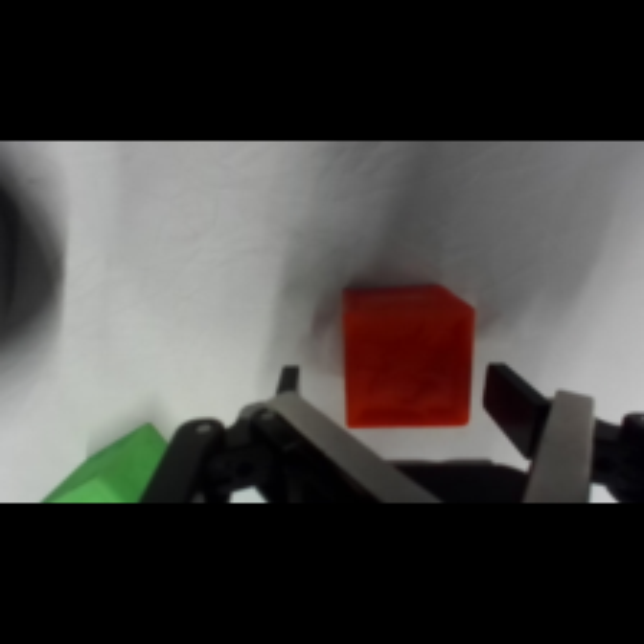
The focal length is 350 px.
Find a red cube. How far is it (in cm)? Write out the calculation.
Position in the image: (406, 352)
Opposite edges: (346, 356), (470, 356)
Apparent size = 470 − 346 = 124 px
Physical size ≈ 5.2 cm
Distance from the camera = focal length × physical size / apparent size = 350 × 5.2 / 124 = 14.7 cm
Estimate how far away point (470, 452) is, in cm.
21.1
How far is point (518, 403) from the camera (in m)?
0.123
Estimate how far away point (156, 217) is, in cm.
18.4
